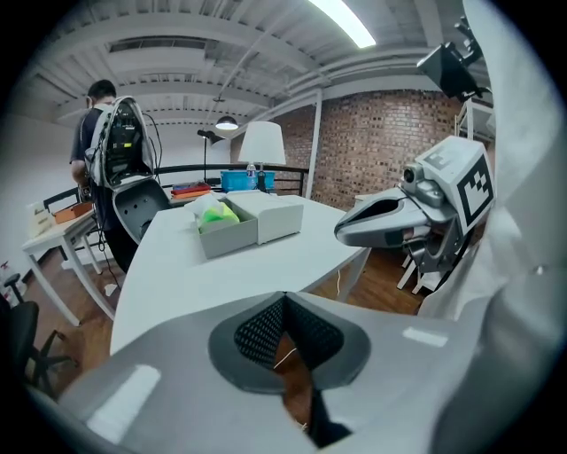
hey which is further back, pixel x=242, y=123 or pixel x=240, y=223 Pixel x=242, y=123
quick check: pixel x=356, y=182 or the container at x=229, y=235 closer to cam? The container at x=229, y=235
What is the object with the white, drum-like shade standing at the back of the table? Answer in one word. Lamp
i need the depth for the green pack at x=218, y=215
No need to be exact. 0.3 metres
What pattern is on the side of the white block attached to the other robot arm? Black and white square marker
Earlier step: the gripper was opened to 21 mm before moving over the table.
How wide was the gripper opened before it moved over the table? The gripper was opened to 21 mm.
Determine the distance from the green pack at x=218, y=215 to pixel x=356, y=182. No need to be exact. 2.3 metres
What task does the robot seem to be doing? Packing or unpacking a box
